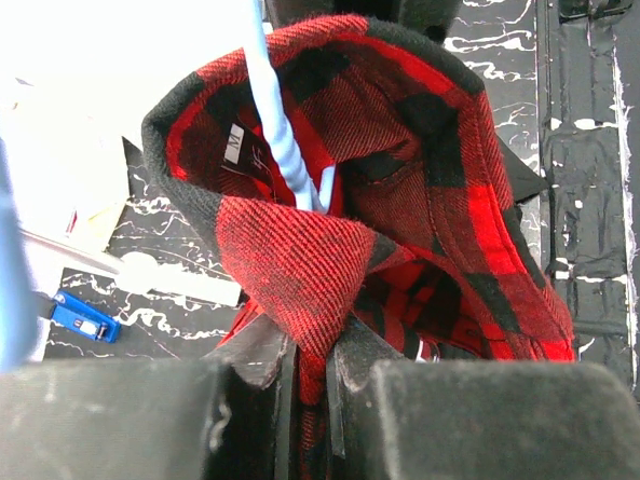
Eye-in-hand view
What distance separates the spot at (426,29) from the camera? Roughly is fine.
Approximately 13 centimetres
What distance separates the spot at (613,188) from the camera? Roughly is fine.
Approximately 42 centimetres
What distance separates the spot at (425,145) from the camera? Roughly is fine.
Approximately 14 centimetres
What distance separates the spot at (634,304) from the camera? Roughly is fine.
Approximately 39 centimetres
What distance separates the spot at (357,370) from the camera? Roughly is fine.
Approximately 7 centimetres
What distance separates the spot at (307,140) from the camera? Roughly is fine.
Approximately 13 centimetres
